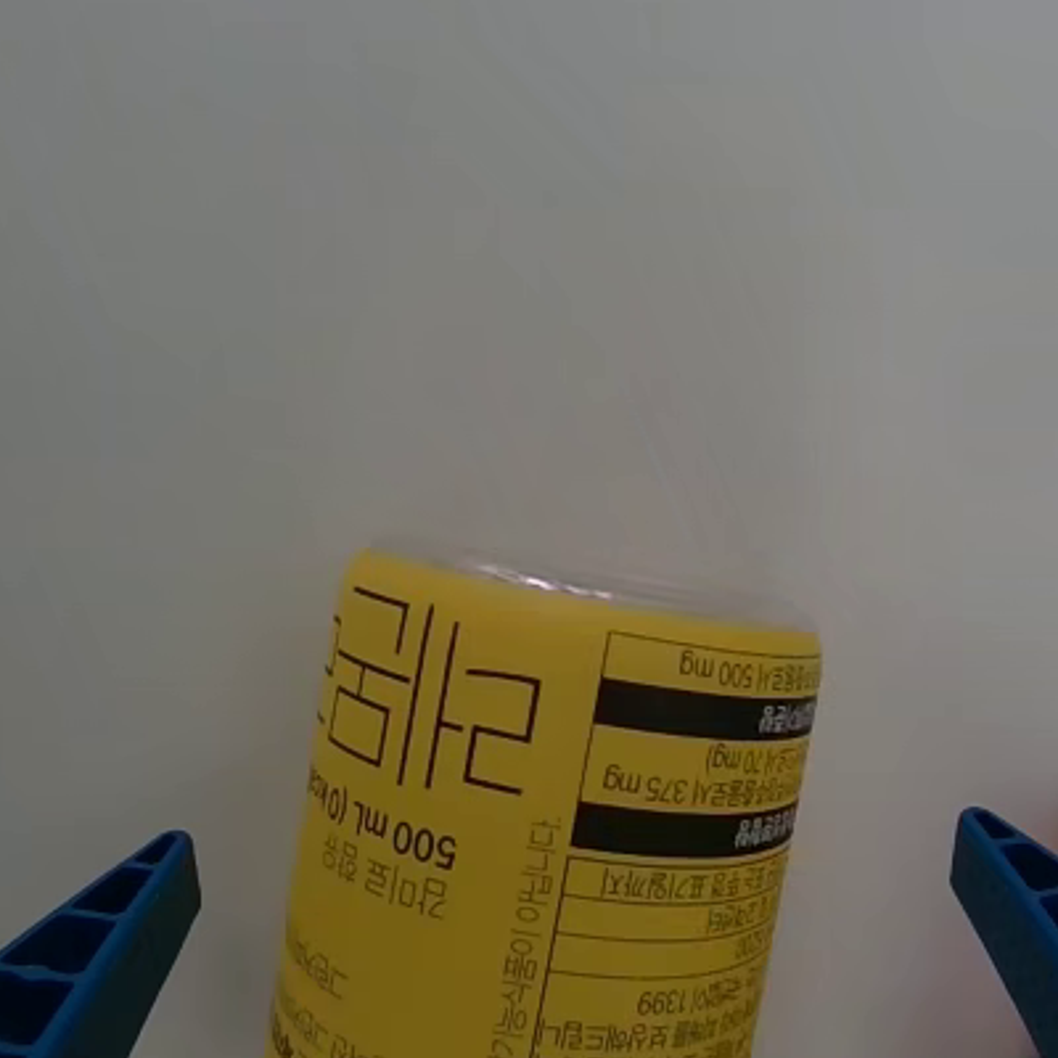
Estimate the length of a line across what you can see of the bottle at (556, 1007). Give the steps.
True size ≈ 5.8 cm
Opposite edges: (278, 963), (751, 1039)
Size in pixels = √((751 - 278)² + (1039 - 963)²) = 479 px
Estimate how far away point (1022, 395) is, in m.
0.185
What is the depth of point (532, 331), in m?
0.169
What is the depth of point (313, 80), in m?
0.160
